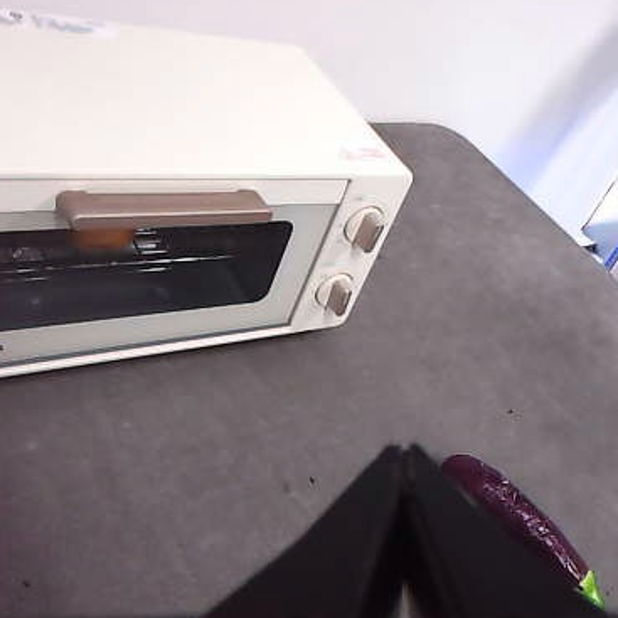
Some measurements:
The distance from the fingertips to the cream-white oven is 16 inches.
